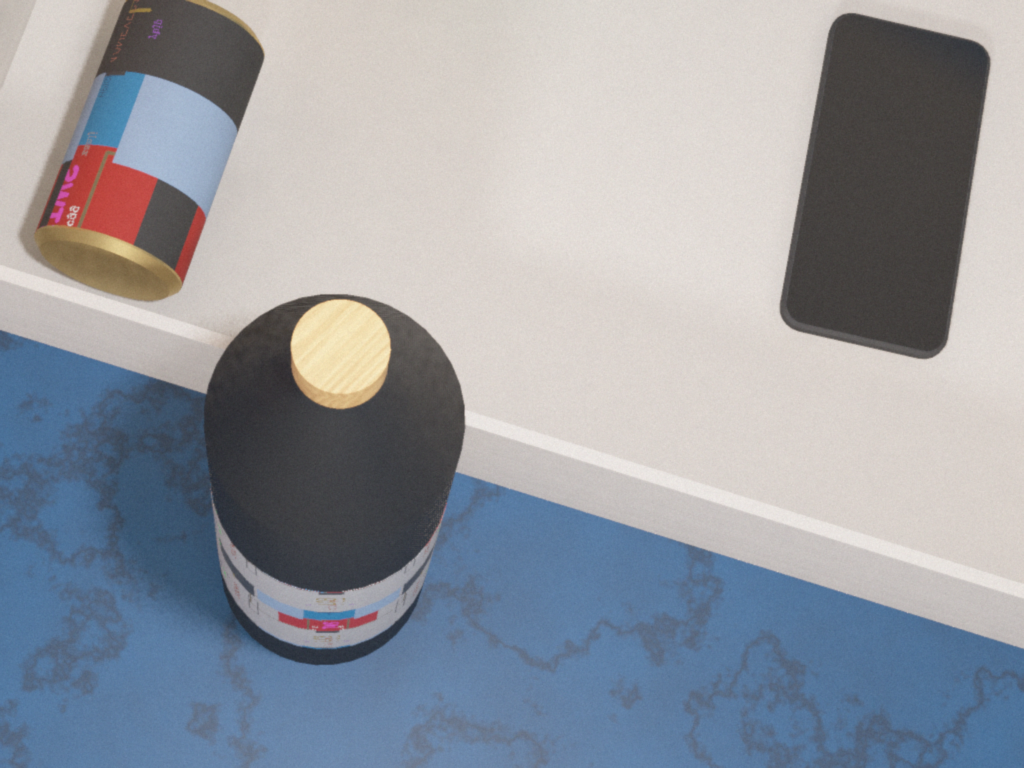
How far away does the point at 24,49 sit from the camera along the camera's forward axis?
3.448ft

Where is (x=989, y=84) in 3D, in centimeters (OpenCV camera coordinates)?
(22.6, -14.2, 109.2)

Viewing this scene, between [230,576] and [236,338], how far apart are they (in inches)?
6.37

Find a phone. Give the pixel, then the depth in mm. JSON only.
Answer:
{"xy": [886, 187], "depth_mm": 1063}

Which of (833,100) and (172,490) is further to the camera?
(833,100)

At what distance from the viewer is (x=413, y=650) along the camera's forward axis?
0.992 meters

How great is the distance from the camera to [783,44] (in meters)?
1.088

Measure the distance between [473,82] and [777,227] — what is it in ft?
0.509

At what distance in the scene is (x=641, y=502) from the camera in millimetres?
977

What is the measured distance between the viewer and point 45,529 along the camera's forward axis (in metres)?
0.992

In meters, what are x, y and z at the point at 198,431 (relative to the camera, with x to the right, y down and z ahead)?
(-0.137, 0.021, 1.010)

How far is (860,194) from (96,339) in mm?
352

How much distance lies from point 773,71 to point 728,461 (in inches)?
7.54

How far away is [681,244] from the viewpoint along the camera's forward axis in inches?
41.50

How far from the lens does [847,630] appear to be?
1012 millimetres

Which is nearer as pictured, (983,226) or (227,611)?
(227,611)

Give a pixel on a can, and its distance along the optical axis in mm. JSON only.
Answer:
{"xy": [150, 147], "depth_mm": 973}

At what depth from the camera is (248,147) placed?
41.24 inches
